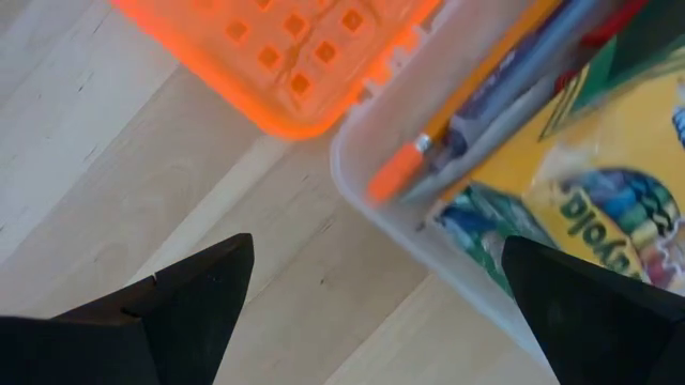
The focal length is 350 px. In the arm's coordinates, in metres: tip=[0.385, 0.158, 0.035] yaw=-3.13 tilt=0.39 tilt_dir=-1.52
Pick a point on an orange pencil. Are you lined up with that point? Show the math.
Orange pencil: pixel (461, 93)
Going straight down, the gripper lands at: (370, 243)
Offset right in the image ~ 0.035 m
Offset up in the image ~ 0.060 m
Image right, in the arm's axes = (cos(yaw), sin(yaw)) = (cos(-3.13), sin(-3.13)) = (-1.000, -0.012)
Image up, in the arm's axes = (-sin(yaw), cos(yaw)) = (0.012, -1.000)
Move = offset right * image right + offset up * image up = 0.035 * (-1.000, -0.012) + 0.060 * (0.012, -1.000) = (-0.034, -0.060) m
Target = tip + move = (0.385, 0.158) + (-0.034, -0.060) = (0.351, 0.098) m
Length of the move = sqrt((-0.034)**2 + (-0.060)**2) = 0.069 m
Lined up (within 0.02 m)? 0.069 >= 0.02, so no
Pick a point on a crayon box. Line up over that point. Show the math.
Crayon box: pixel (599, 183)
Going straight down, the gripper lands at: (370, 243)
Offset right in the image ~ 0.062 m
Offset up in the image ~ 0.021 m
Image right, in the arm's axes = (cos(yaw), sin(yaw)) = (cos(-3.13), sin(-3.13)) = (-1.000, -0.012)
Image up, in the arm's axes = (-sin(yaw), cos(yaw)) = (0.012, -1.000)
Move = offset right * image right + offset up * image up = 0.062 * (-1.000, -0.012) + 0.021 * (0.012, -1.000) = (-0.062, -0.022) m
Target = tip + move = (0.385, 0.158) + (-0.062, -0.022) = (0.323, 0.136) m
Length of the move = sqrt((-0.062)**2 + (-0.022)**2) = 0.066 m
Lined up already (within 0.02 m)? 0.066 >= 0.02, so no
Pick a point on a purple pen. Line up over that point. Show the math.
Purple pen: pixel (526, 79)
Going straight down, the gripper lands at: (370, 243)
Offset right in the image ~ 0.054 m
Offset up in the image ~ 0.060 m
Image right, in the arm's axes = (cos(yaw), sin(yaw)) = (cos(-3.13), sin(-3.13)) = (-1.000, -0.012)
Image up, in the arm's axes = (-sin(yaw), cos(yaw)) = (0.012, -1.000)
Move = offset right * image right + offset up * image up = 0.054 * (-1.000, -0.012) + 0.060 * (0.012, -1.000) = (-0.053, -0.061) m
Target = tip + move = (0.385, 0.158) + (-0.053, -0.061) = (0.332, 0.097) m
Length of the move = sqrt((-0.053)**2 + (-0.061)**2) = 0.081 m
Lined up already (within 0.02 m)? 0.081 >= 0.02, so no
